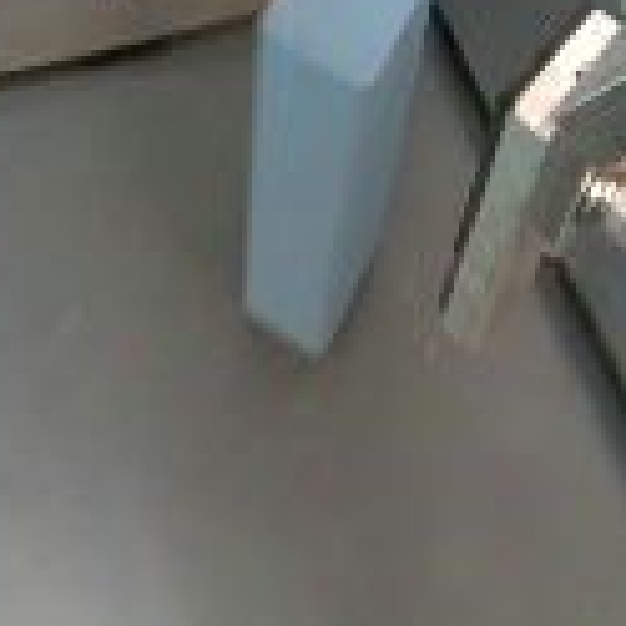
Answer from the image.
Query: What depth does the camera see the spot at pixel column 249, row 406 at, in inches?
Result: The camera is 10.5 in from the spot at pixel column 249, row 406.
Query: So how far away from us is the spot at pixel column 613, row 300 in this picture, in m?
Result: I'd estimate 0.281 m.
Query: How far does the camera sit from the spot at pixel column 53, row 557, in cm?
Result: Looks like 23.8 cm.
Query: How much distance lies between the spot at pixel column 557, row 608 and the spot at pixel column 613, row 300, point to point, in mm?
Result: They're about 82 mm apart.
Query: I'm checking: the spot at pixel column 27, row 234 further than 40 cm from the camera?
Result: No.
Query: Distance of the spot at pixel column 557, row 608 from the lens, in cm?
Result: Looks like 25.1 cm.
